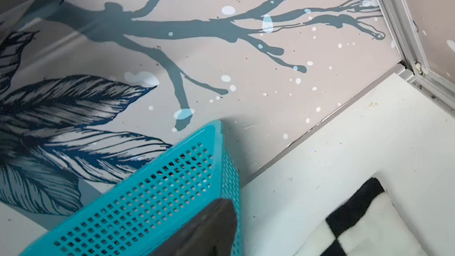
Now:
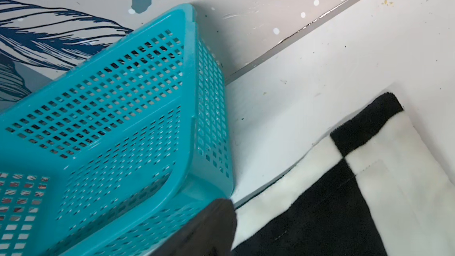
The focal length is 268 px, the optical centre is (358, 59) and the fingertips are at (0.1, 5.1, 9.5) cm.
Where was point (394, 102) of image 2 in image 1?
[377, 185]
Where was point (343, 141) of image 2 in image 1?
[336, 223]
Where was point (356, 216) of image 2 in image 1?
out of view
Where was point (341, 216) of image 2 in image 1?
out of view
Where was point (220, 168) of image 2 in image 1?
out of view
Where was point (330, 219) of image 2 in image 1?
out of view
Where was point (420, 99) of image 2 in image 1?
[398, 182]
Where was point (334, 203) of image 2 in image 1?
out of view
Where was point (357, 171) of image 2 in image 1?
[348, 250]
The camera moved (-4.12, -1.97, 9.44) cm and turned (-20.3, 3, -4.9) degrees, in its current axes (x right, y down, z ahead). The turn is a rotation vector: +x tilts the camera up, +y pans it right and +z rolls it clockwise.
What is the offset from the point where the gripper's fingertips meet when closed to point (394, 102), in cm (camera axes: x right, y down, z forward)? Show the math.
Same point in image 1: (377, 185)
Lens distortion: small
Without the rotation = (377, 185) rotated by (20.3, -3, 4.9) degrees = (356, 82)
Shift in x = 356 - 394 = -38 px
Pixels from centre = 356 - 358 = -2 px
Depth = (focal length * move right - pixels from centre * move ahead) / shift = (268 * (-4.12) - (-2) * 9.44) / (-38) = (-1104.16 - (-18.88)) / (-38) = -1085.28 / (-38) = 28.6 cm
Right of the camera: about 3.8 cm
Down from the camera: about 4.3 cm
Offset = (right, down, depth) - fingertips = (3.8, 4.3, 28.6) - (0.1, 5.1, 9.5) = (3.7, -0.8, 19.1) cm
Between the fingers? no
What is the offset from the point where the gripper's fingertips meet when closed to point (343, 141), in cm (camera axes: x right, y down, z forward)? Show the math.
Same point in image 1: (336, 223)
Lens distortion: small, but non-square pixels can throw off triangulation
Depth: about 28.4 cm
Right of the camera: about -1.6 cm
Down from the camera: about 8.1 cm
Offset = (right, down, depth) - fingertips = (-1.6, 8.1, 28.4) - (0.1, 5.1, 9.5) = (-1.7, 3.0, 18.9) cm
Between the fingers? no
